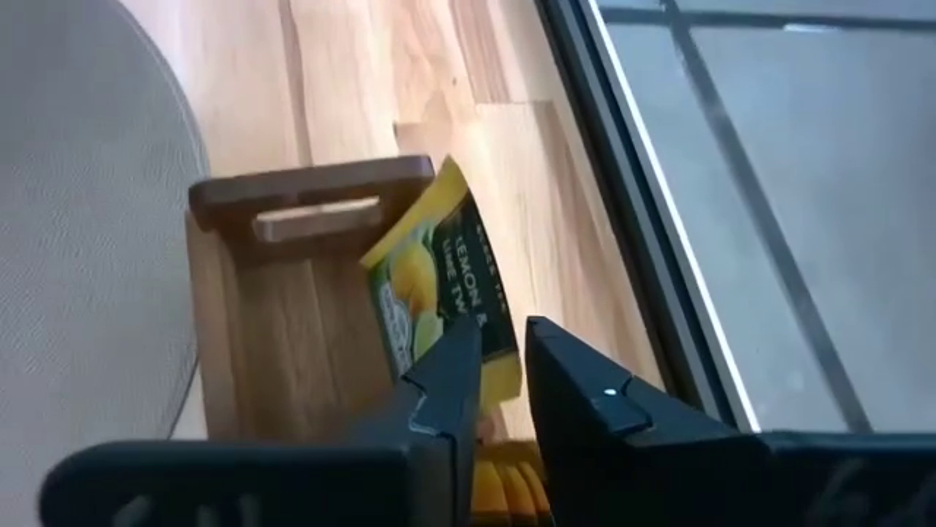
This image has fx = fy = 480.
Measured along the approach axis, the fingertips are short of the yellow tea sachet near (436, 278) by 3 cm.
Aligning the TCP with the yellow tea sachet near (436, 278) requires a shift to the left.
